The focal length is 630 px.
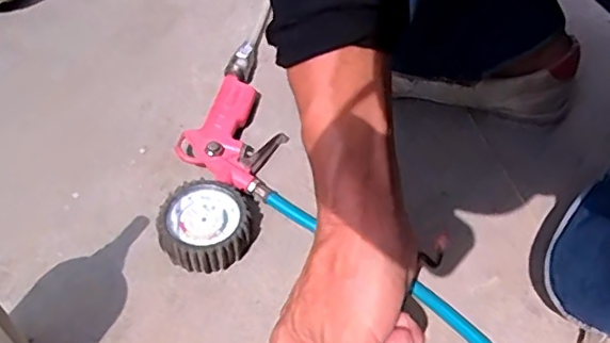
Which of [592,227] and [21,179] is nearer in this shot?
[592,227]

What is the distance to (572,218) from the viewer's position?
0.420 meters

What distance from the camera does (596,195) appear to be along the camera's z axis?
0.418 meters

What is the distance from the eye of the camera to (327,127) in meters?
0.334

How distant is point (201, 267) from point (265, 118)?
0.171 meters

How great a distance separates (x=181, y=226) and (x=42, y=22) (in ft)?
1.049

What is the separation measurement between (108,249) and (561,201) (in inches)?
15.04

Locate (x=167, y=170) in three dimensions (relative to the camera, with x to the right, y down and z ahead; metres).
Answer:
(-0.120, 0.000, 0.549)

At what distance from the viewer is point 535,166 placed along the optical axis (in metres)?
0.566

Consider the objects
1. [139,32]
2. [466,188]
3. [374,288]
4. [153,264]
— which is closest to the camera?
[374,288]

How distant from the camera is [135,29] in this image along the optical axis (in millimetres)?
658

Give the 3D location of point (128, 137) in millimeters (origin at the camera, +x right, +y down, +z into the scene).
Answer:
(-159, -30, 563)

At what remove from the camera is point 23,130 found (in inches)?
22.07

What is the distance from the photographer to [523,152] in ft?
1.883

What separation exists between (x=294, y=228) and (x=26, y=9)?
1.269 feet

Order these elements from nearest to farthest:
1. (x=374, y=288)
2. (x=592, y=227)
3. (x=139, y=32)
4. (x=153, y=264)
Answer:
(x=374, y=288), (x=592, y=227), (x=153, y=264), (x=139, y=32)

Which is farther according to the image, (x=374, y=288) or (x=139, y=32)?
(x=139, y=32)

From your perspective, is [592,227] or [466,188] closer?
[592,227]

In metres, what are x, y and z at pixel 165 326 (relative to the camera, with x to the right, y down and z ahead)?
(-0.101, 0.113, 0.455)

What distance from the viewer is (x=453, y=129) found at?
1.903 ft

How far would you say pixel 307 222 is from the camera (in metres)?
0.508

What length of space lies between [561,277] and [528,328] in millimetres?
101

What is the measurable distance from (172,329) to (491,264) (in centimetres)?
25.0
